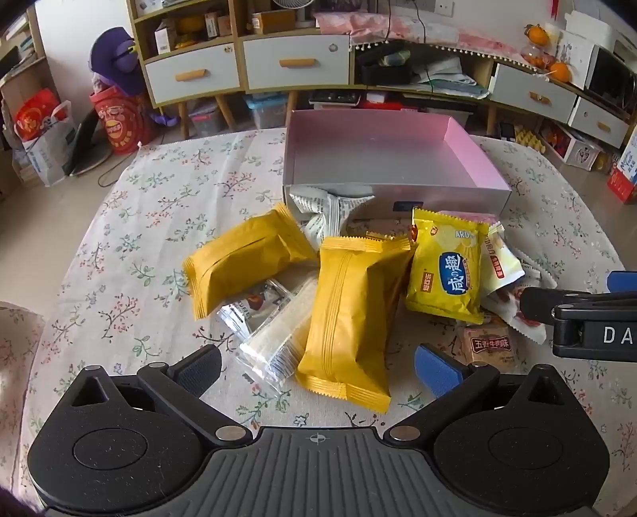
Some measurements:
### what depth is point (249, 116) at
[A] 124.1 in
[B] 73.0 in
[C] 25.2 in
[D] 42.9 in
D

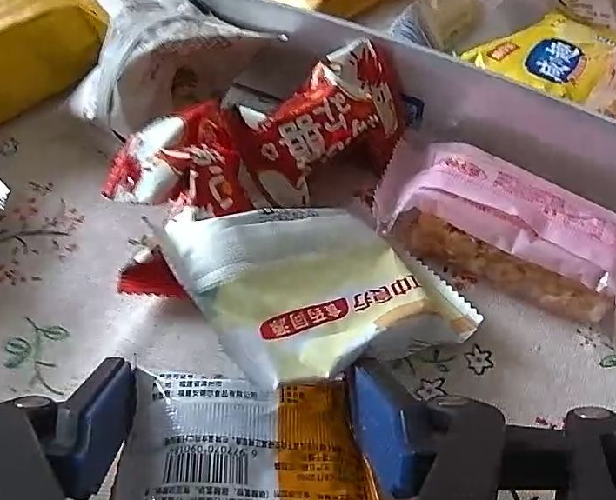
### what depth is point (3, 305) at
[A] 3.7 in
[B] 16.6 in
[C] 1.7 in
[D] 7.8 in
D

